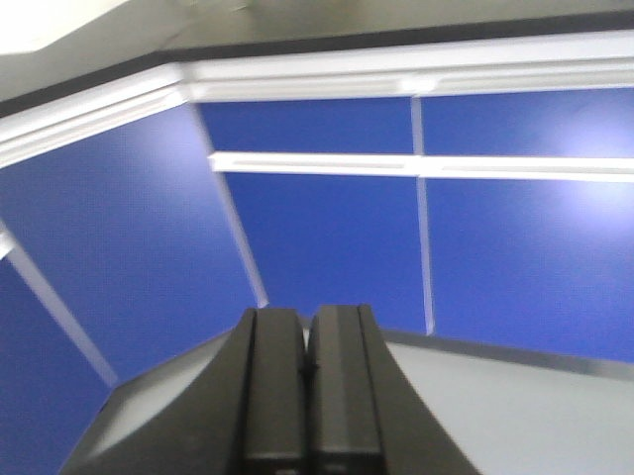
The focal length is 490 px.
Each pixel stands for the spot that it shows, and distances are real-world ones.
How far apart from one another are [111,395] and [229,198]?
23.46 inches

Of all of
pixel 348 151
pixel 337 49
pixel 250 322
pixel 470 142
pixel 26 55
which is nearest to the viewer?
pixel 250 322

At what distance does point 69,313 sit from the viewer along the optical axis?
96.4cm

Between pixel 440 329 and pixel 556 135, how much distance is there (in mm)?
512

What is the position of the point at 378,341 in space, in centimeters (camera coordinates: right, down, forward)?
(1.5, 2.6, 10.1)

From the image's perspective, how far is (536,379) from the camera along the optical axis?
1015mm

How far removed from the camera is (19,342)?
2.894 ft

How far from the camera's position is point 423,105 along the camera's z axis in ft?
2.371

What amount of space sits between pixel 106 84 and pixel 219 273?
46.7cm

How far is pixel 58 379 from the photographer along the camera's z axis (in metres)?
0.965

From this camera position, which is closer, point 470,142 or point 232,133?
point 470,142

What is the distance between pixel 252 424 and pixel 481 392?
3.492ft

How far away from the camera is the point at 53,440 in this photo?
37.73 inches

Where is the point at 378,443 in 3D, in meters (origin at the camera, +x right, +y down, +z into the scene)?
(0.011, 0.033, 0.071)

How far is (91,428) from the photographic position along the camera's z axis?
112.8 centimetres

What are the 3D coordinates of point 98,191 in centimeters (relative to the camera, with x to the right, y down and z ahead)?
(-36.6, -4.2, 86.5)

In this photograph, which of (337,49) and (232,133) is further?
(232,133)

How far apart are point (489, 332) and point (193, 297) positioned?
2.065 feet

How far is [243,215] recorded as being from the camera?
1.005 meters

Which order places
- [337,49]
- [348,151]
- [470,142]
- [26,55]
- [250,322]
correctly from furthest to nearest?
1. [26,55]
2. [348,151]
3. [470,142]
4. [337,49]
5. [250,322]

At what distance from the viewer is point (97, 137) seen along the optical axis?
81.7 centimetres

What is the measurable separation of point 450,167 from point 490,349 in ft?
1.600

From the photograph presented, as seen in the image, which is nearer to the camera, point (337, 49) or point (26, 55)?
point (337, 49)
